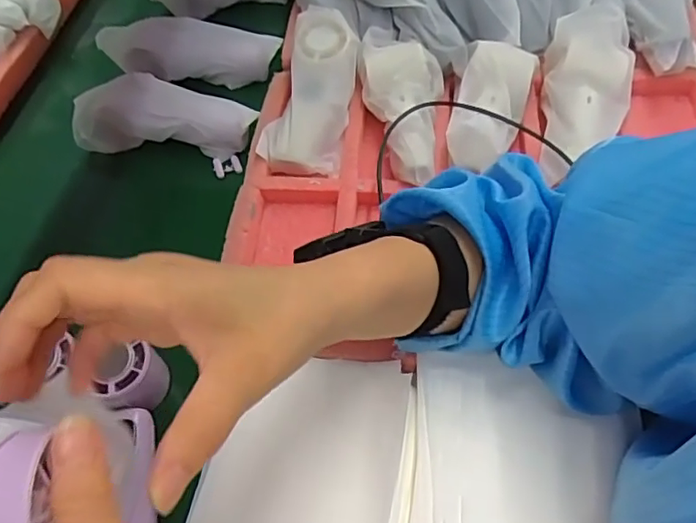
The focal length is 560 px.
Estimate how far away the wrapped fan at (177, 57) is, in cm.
63.0
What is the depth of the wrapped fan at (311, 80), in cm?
54.2
